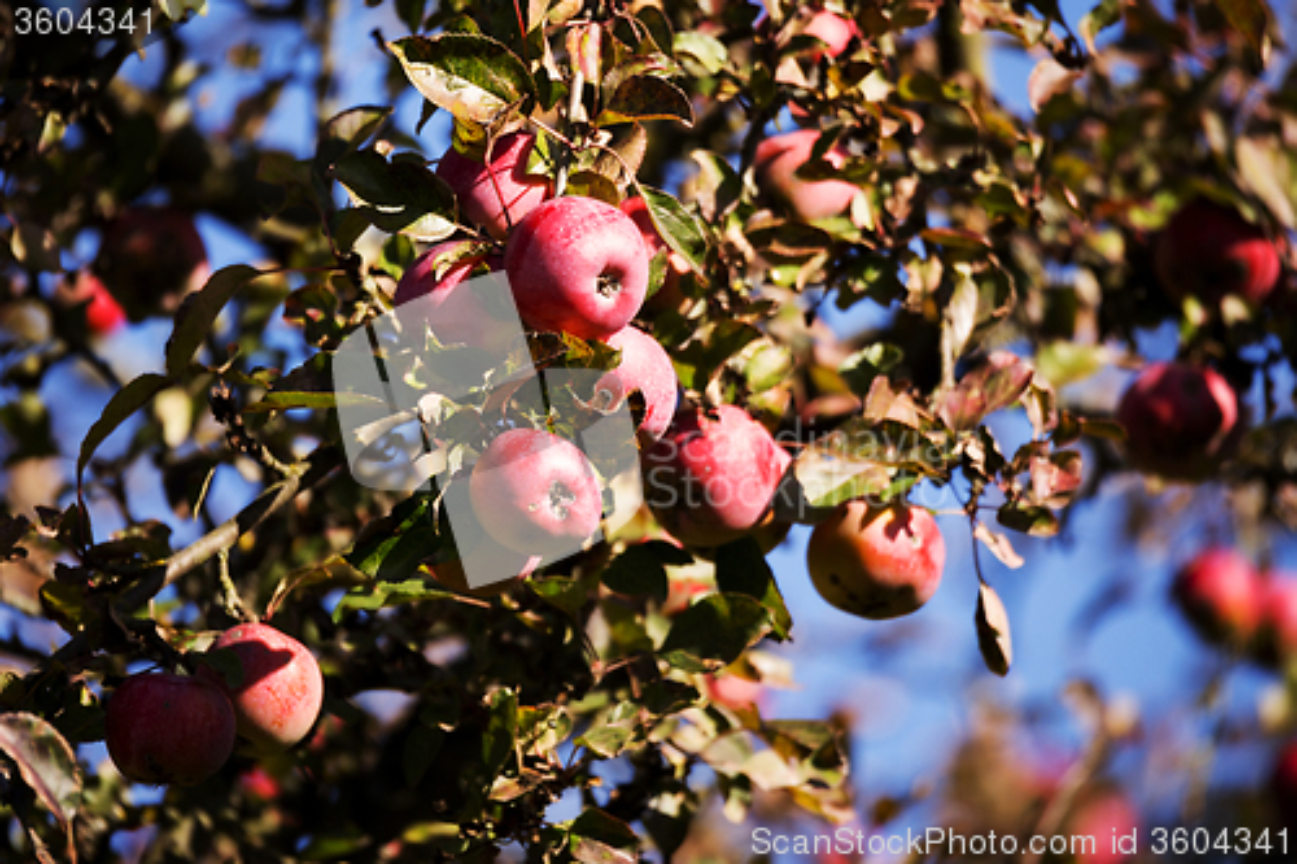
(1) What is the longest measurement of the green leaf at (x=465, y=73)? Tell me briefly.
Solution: Probably 0.070 m.
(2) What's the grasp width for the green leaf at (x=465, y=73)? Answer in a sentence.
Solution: I'd put it at 0.038 m.
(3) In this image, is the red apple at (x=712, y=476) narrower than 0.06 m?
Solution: no
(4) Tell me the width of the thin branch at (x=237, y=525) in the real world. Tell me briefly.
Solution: 0.010 m wide.
